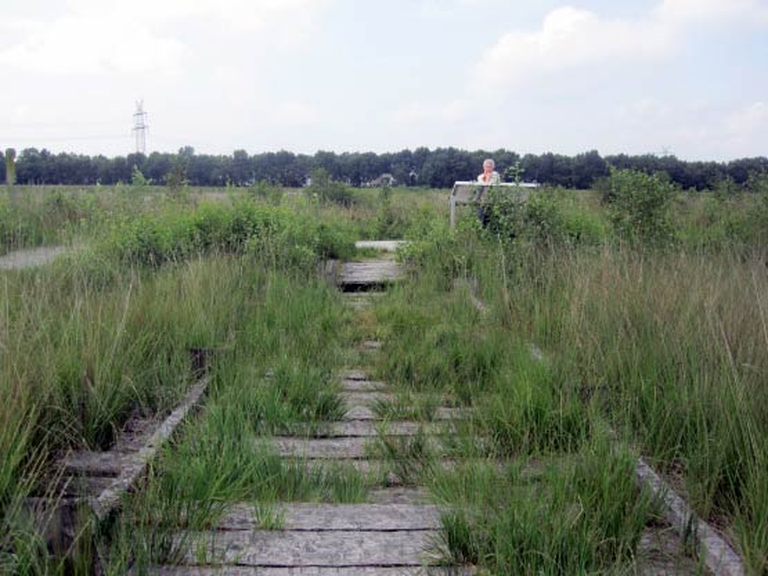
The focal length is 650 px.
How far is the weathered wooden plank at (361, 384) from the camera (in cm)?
459.8
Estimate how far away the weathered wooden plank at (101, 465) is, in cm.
302.0
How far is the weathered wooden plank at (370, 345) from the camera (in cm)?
572.7
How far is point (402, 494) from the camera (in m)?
2.898
